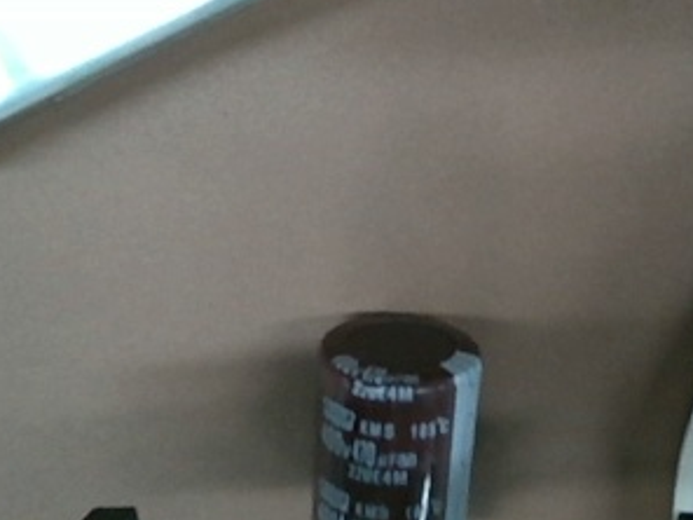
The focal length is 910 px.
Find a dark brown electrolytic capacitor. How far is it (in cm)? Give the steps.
Position in the image: (401, 373)
Edges: (317, 455), (469, 464)
Size in pixels = √((469 - 317)² + (464 - 455)²) = 152 px
Physical size ≈ 2.7 cm
Distance = focal length × physical size / size in pixels = 910 × 2.7 / 152 = 16.2 cm
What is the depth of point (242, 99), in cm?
16.6
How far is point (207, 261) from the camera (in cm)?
17.5
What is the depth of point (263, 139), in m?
0.17
